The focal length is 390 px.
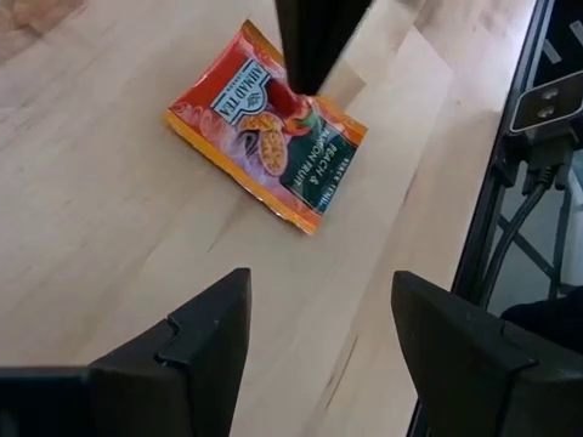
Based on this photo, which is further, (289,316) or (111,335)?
(289,316)

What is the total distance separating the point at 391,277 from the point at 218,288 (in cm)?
12.1

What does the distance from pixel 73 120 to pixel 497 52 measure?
11.59 inches

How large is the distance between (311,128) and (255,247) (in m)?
0.06

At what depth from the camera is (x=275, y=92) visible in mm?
171

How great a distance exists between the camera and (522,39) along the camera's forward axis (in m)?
0.32

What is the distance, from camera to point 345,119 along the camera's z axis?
191 millimetres

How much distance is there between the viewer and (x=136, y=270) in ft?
0.43

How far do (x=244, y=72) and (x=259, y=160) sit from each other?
0.127 ft

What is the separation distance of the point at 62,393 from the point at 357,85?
0.655 ft

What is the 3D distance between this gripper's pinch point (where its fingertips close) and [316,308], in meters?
0.06

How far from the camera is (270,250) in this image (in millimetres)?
160

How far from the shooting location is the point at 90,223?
0.13m

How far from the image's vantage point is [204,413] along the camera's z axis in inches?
2.59

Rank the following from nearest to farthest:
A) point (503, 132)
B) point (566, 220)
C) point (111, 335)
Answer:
point (111, 335)
point (503, 132)
point (566, 220)

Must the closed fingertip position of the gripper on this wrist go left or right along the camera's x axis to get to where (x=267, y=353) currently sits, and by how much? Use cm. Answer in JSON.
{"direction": "left", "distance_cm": 2.0}

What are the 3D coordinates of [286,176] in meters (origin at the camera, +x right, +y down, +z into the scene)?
(-0.002, -0.018, 0.167)

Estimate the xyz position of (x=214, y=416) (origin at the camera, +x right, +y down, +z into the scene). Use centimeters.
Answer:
(-1.4, 3.7, 7.2)

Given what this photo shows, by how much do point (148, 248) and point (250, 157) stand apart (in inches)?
2.13

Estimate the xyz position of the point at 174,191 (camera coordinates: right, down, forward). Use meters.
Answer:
(-0.043, -0.010, 0.144)

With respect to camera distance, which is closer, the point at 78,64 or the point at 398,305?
the point at 398,305

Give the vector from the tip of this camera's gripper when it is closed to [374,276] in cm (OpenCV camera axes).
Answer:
(2.8, 0.7, 7.6)

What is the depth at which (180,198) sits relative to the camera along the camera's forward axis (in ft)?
0.48

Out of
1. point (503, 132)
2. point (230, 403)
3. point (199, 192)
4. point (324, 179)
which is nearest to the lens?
point (230, 403)

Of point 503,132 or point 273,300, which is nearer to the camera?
point 273,300

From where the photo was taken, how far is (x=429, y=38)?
25.0cm

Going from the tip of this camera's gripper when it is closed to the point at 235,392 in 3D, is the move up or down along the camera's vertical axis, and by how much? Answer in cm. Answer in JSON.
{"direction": "down", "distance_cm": 1.9}
